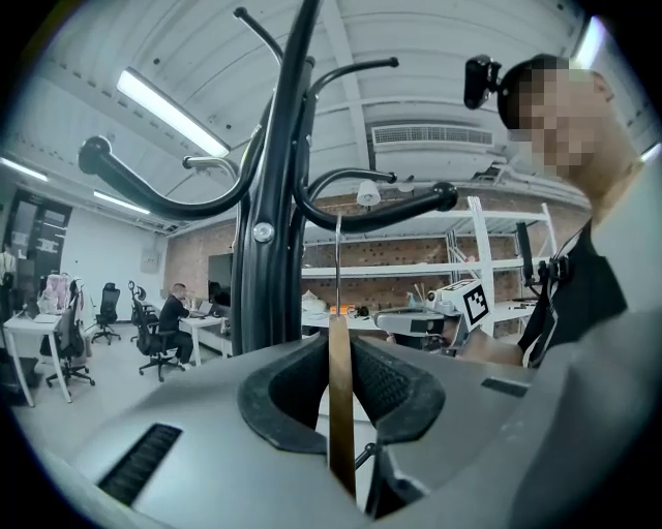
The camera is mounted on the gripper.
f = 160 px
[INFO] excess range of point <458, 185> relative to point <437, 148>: 0.30 meters
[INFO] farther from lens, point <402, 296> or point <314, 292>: point <314, 292>
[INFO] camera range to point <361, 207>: 1.95 meters
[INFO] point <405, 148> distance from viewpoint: 1.29 meters
